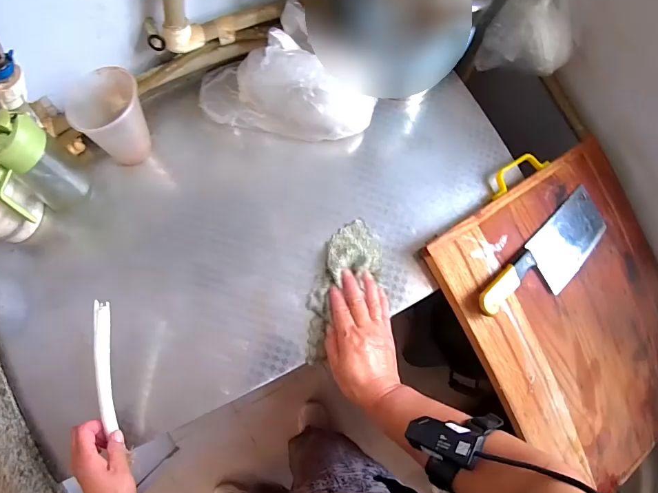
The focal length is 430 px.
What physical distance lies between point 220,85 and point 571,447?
2.425 ft

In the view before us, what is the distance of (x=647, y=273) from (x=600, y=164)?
21.0 centimetres

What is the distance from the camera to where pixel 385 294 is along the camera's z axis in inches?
20.48

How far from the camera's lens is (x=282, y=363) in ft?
1.620

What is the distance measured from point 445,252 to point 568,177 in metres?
0.262

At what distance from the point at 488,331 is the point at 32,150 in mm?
588

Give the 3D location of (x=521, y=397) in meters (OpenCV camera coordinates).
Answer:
(0.268, 0.202, 0.515)

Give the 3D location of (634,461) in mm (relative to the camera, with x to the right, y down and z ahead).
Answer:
(558, 369, 541)

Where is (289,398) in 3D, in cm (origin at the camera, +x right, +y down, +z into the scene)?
(-11.5, 44.9, 119.7)

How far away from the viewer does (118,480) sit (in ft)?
1.139

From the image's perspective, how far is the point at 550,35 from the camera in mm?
498

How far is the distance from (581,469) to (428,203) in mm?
490

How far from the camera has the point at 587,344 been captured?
0.547m

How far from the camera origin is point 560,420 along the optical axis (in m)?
0.519

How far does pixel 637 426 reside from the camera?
1.799ft

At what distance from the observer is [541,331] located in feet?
1.743

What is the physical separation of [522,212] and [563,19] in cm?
29.9

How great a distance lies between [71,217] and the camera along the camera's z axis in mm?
529
